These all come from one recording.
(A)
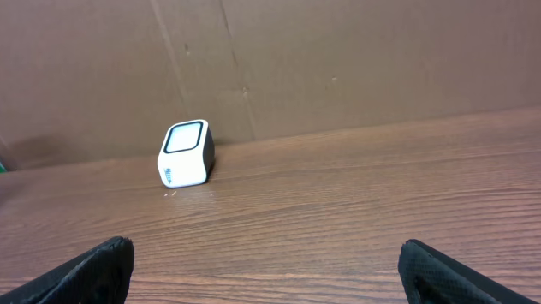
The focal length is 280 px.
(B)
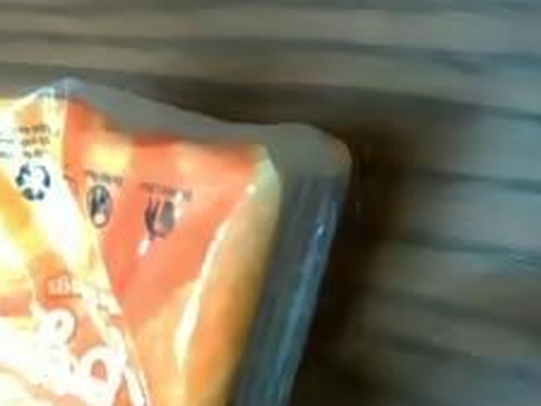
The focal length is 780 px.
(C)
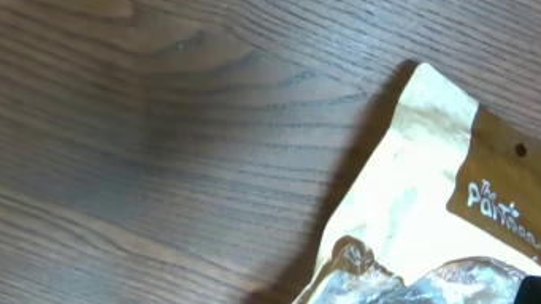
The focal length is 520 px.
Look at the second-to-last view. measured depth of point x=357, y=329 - 12.2 centimetres
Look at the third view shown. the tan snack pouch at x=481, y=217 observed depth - 27.8 centimetres
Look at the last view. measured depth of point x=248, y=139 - 29.1 centimetres
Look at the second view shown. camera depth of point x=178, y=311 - 8.0 centimetres
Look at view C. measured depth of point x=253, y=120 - 28.8 centimetres
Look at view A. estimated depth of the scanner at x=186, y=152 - 50.9 centimetres
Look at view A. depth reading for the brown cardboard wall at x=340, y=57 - 54.6 centimetres
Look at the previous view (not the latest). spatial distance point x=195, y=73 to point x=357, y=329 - 4.9 centimetres
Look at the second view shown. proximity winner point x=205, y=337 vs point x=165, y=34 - point x=205, y=337
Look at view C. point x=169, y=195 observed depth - 29.5 centimetres
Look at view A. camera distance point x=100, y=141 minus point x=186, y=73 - 12.7 centimetres
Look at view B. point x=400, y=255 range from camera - 11.7 centimetres
